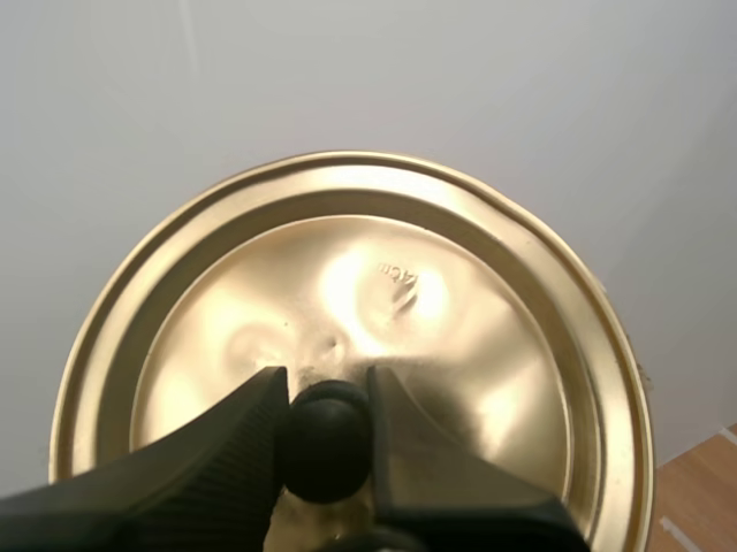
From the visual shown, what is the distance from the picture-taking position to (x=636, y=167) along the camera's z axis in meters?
0.453

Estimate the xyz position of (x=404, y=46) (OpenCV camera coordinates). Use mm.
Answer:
(22, -176, 343)

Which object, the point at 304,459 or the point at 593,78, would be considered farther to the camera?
the point at 593,78

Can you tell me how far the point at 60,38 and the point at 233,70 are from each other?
0.107m

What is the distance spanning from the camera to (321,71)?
0.333 m

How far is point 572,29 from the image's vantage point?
0.382 metres

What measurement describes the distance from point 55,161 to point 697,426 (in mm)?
809

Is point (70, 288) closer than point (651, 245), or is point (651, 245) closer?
point (70, 288)

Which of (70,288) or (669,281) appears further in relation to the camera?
(669,281)

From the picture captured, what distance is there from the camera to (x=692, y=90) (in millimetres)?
441

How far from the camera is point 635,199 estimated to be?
1.530ft

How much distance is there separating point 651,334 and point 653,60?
31.2 centimetres

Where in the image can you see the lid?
[381, 288]

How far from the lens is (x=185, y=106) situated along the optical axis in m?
0.318

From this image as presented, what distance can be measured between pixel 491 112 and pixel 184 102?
0.804 feet

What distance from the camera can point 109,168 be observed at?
1.052 ft

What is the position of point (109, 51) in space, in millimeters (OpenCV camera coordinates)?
(-178, -149, 295)

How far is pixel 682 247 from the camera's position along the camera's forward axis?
19.98 inches
